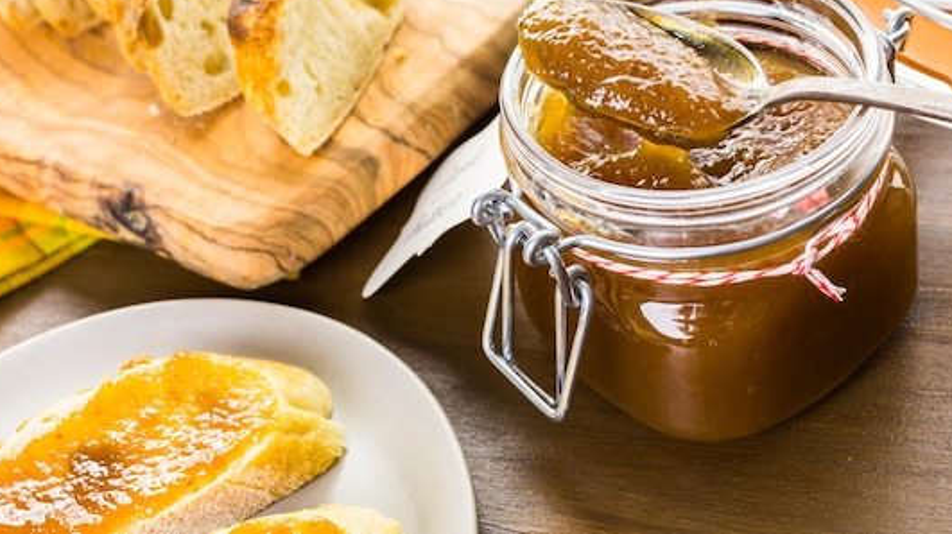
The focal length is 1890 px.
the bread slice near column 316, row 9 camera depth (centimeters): 51.8
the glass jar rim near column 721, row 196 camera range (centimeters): 37.9
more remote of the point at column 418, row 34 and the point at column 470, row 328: point at column 418, row 34
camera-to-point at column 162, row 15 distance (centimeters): 53.4
